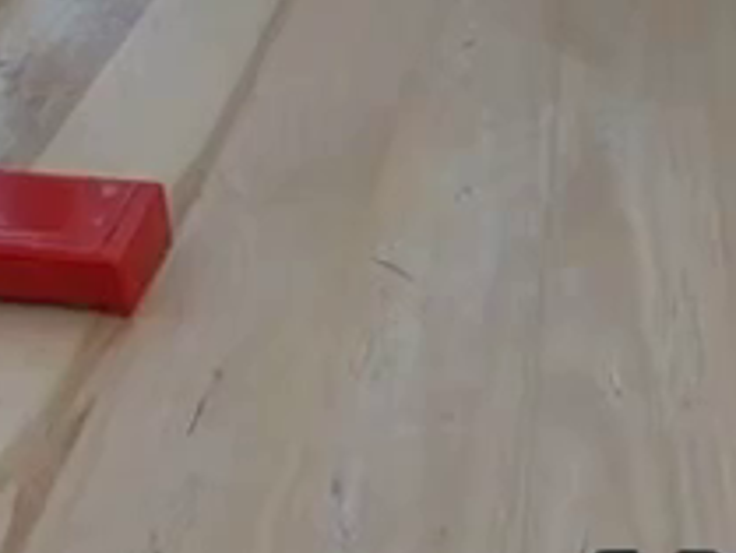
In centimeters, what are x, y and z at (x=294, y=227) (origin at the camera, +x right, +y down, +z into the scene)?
(-1.8, -1.2, 30.9)

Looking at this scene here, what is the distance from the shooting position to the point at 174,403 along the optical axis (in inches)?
10.06

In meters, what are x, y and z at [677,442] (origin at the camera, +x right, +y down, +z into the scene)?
(0.067, 0.035, 0.239)

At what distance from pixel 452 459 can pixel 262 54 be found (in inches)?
7.59

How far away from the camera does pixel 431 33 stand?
0.40 meters

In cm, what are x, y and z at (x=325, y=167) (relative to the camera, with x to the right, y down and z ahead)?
(-1.0, -3.0, 33.2)

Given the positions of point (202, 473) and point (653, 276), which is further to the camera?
point (653, 276)

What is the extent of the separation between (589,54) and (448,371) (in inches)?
6.69

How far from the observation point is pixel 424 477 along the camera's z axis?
0.766 feet

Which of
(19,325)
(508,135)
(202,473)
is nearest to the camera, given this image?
(202,473)

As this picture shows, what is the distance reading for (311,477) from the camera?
23.5cm

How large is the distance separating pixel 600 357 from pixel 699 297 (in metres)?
0.04

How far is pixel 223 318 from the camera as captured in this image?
0.28 metres

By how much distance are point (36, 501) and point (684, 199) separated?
185mm

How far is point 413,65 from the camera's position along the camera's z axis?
38.2 centimetres

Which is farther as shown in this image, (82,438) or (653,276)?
(653,276)

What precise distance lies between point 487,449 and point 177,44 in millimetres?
210

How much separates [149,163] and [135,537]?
0.14 m

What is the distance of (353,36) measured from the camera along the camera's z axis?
1.308 ft

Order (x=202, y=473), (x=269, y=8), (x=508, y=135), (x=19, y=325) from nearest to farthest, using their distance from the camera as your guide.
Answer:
(x=202, y=473), (x=19, y=325), (x=508, y=135), (x=269, y=8)

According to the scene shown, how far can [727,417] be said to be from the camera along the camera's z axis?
0.24m

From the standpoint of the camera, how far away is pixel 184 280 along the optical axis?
291 millimetres

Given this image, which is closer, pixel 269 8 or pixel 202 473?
pixel 202 473
